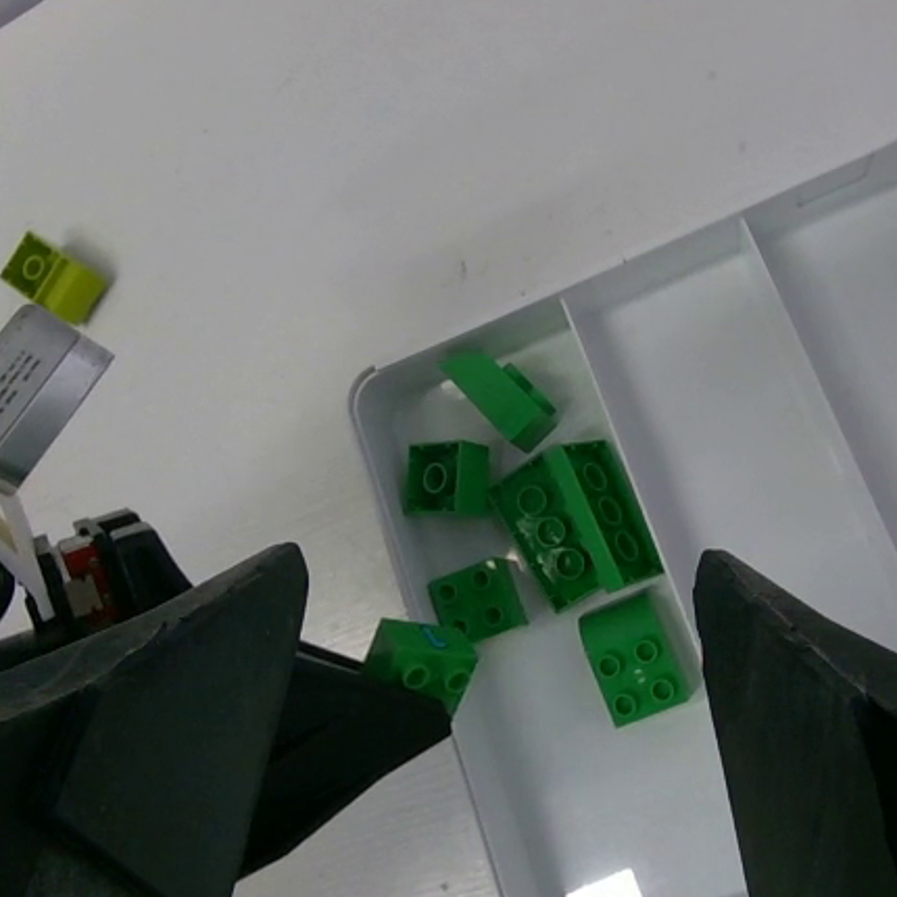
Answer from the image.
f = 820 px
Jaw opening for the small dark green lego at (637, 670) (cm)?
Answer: To fit around the small dark green lego at (637, 670), the fingers should spread 3.2 cm.
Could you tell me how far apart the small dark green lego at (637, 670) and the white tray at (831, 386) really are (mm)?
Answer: The 3D distance between the small dark green lego at (637, 670) and the white tray at (831, 386) comes to 142 mm.
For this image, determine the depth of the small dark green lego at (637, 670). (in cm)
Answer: Along the camera's viewing axis, the small dark green lego at (637, 670) is 32.6 cm out.
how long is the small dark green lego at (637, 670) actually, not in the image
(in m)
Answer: The longest visible dimension of the small dark green lego at (637, 670) is 0.046 m.
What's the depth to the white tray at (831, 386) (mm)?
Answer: The z-distance from the camera to the white tray at (831, 386) is 342 mm.
